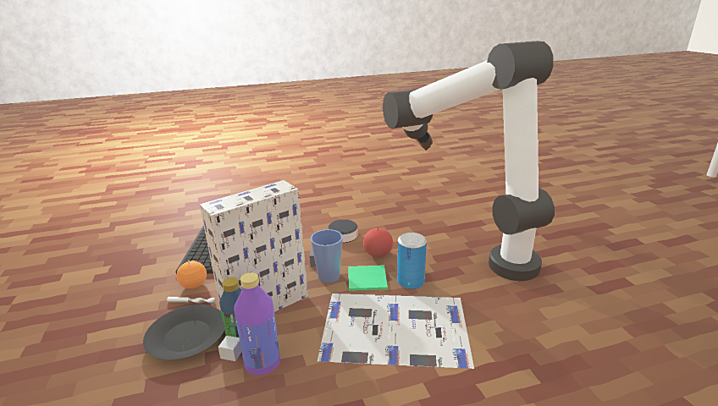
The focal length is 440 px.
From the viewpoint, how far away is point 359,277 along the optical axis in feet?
3.546

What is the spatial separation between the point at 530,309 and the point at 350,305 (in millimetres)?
396

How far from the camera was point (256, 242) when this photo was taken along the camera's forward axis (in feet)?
2.906

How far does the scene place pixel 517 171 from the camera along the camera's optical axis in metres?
0.991

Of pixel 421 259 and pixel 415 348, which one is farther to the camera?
pixel 421 259

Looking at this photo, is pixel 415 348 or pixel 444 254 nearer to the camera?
pixel 415 348

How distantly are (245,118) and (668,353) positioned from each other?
86.06 inches

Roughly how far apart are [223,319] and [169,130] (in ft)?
5.633

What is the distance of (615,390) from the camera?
0.771 m

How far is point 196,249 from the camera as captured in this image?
1.195 metres

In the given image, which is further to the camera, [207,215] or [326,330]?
[326,330]

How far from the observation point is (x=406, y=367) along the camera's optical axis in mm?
828

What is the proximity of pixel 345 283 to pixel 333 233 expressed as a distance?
0.127 m

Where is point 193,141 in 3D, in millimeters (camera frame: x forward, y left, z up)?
(2117, 797, 296)

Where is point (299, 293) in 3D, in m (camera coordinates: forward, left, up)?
(1.006, 0.137, -0.208)

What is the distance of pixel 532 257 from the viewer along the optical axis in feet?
3.574

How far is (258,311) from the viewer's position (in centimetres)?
76.4

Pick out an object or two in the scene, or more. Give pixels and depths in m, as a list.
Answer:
- bottle (256, 326): 0.771 m
- can (345, 229): 1.237 m
- tile (367, 277): 1.077 m
- block (230, 348): 0.838 m
